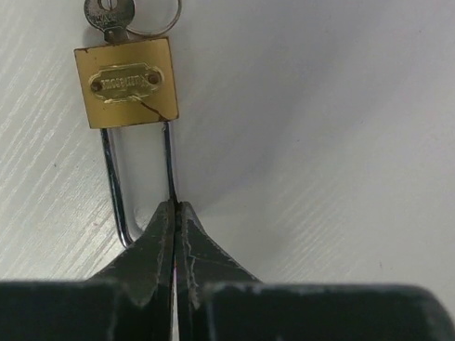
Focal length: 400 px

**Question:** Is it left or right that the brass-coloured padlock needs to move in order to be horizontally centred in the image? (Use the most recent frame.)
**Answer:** right

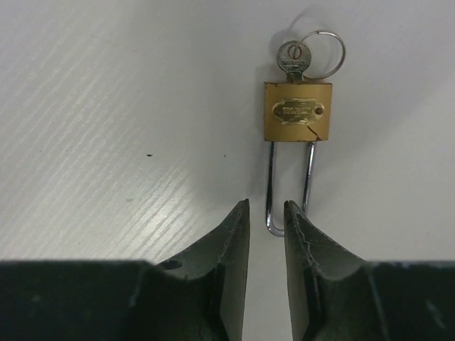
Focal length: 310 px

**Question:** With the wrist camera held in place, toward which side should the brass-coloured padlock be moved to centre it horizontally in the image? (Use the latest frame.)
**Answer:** left

